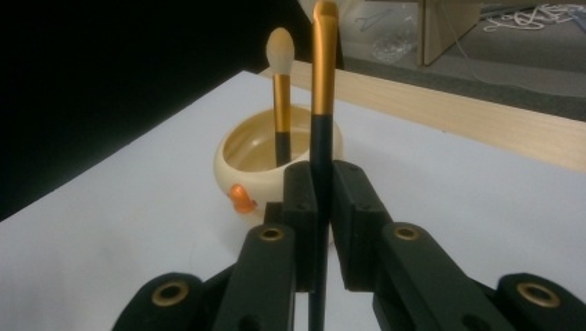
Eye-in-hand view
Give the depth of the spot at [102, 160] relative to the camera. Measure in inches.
18.7 in.
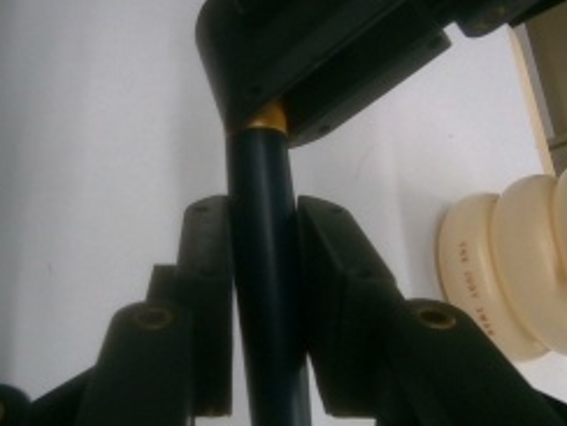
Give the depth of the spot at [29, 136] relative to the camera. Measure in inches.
6.0 in.
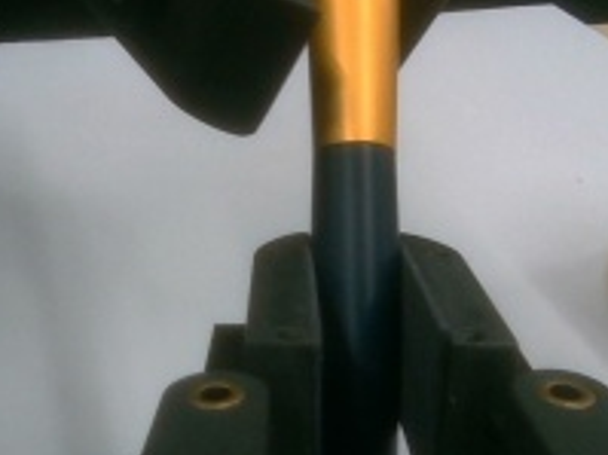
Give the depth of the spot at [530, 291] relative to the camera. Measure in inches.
12.0 in.
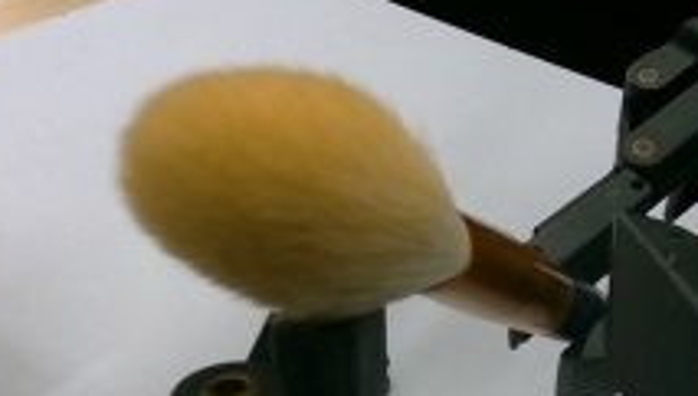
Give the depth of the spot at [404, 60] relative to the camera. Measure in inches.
19.5 in.
